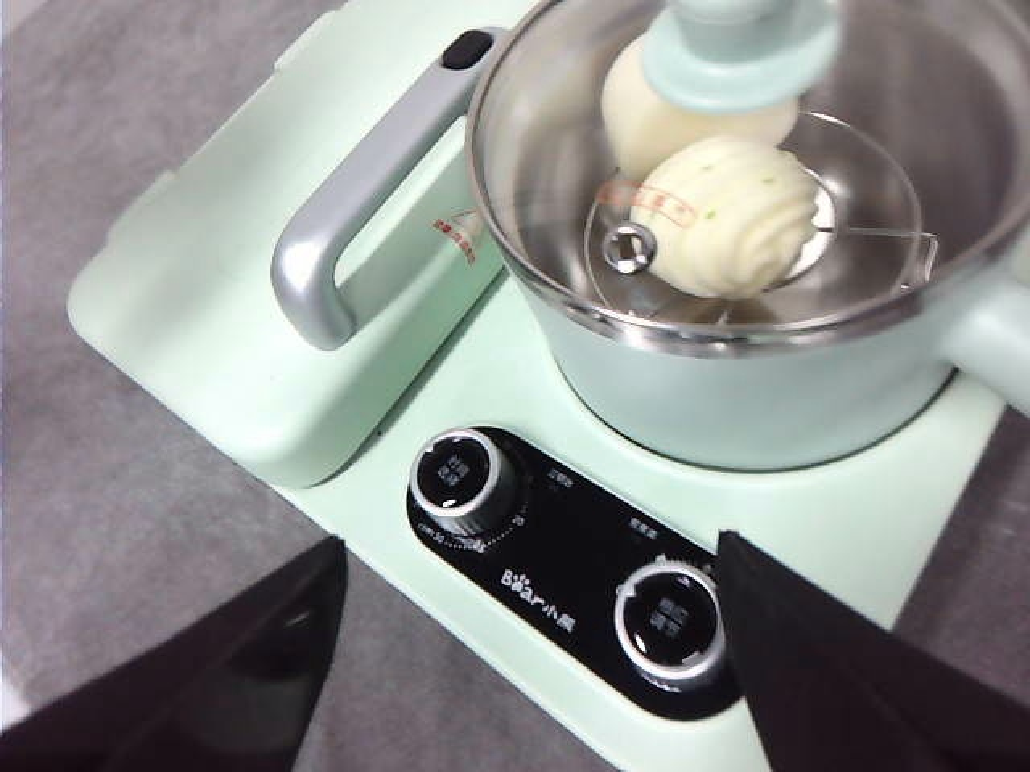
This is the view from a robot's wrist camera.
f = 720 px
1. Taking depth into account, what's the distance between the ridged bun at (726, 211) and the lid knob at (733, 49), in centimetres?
approx. 5.1 cm
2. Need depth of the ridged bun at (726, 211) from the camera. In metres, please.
approx. 0.216 m
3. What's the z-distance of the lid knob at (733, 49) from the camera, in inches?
approx. 6.9 in
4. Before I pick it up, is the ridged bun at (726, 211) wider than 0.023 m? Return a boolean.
true
